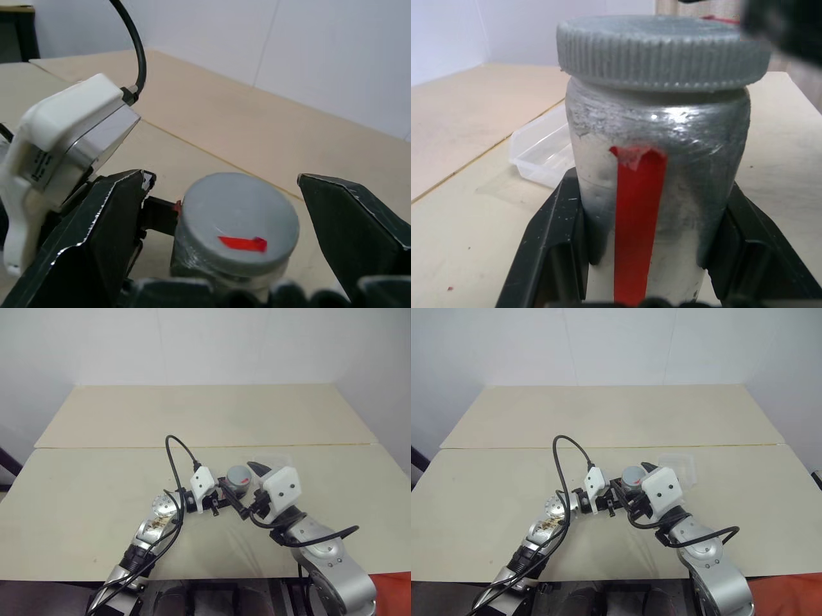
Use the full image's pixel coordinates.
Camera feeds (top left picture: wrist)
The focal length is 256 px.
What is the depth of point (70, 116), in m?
0.092
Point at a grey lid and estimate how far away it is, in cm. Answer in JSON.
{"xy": [237, 215], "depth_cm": 11.1}
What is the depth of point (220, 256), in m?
0.096
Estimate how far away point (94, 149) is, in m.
0.096
